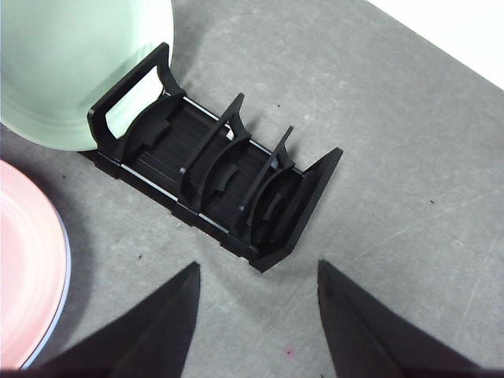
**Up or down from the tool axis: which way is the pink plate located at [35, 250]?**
Move the gripper down.

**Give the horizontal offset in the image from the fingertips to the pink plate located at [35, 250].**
About 182 mm left, I think.

